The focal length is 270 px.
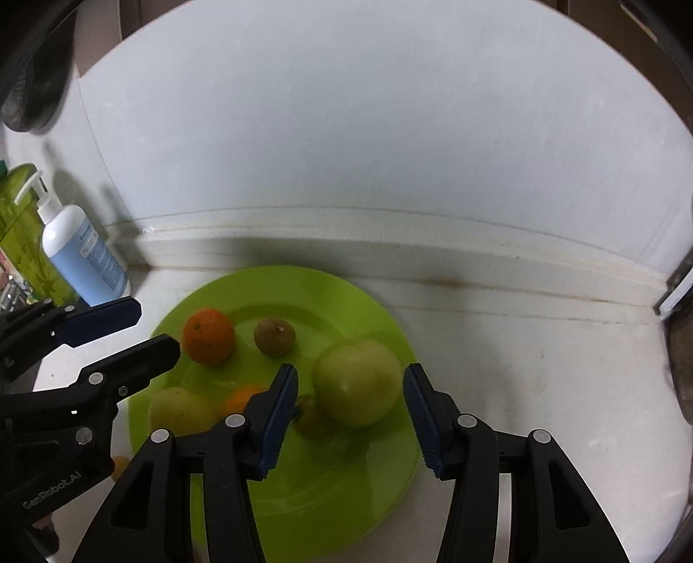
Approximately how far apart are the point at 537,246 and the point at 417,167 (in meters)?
0.134

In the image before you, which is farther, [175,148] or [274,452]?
[175,148]

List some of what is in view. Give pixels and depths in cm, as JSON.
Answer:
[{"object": "green plate", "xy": [390, 320], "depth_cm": 18.8}]

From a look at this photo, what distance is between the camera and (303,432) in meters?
0.140

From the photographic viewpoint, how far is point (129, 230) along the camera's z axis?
0.781 feet

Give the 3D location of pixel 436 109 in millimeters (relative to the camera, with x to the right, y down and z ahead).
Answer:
(56, -109, 136)

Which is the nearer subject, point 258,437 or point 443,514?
point 258,437

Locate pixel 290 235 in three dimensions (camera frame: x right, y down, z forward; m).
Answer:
(-0.047, -0.038, 0.217)

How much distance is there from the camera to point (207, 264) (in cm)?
25.4

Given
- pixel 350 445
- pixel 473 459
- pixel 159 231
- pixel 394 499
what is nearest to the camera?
pixel 473 459

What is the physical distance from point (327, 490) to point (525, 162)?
256mm

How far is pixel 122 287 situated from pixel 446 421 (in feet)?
1.059

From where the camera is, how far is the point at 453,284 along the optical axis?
234 millimetres

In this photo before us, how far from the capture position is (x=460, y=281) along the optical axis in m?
0.231

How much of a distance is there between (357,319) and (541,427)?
175mm

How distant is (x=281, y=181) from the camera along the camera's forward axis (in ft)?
0.634

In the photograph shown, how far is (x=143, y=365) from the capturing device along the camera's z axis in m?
0.139

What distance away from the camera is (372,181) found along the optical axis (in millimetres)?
186
